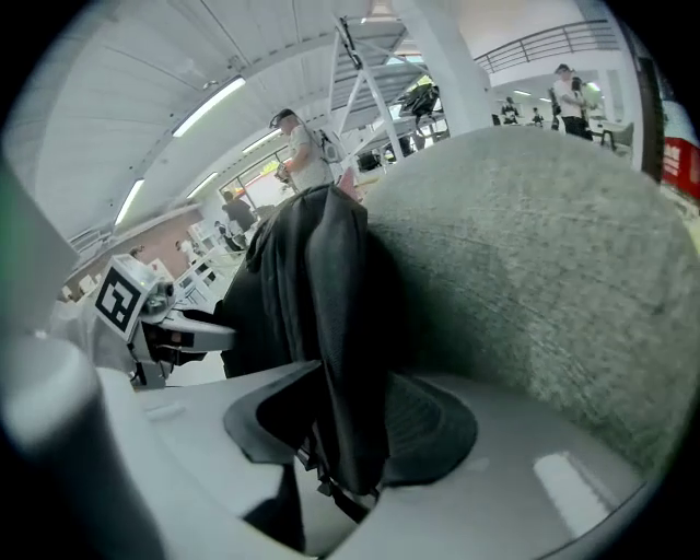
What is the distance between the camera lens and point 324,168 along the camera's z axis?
144.2 cm

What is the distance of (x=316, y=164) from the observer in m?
1.384

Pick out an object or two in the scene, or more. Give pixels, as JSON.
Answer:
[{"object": "bag", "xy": [323, 286]}]

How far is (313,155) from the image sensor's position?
4.353 ft

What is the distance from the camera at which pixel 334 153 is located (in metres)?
1.418

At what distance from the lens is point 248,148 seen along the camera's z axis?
121.81 inches

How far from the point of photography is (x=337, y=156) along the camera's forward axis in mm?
1457

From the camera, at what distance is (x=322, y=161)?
139.4 cm

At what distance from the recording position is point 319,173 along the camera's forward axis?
1442 millimetres
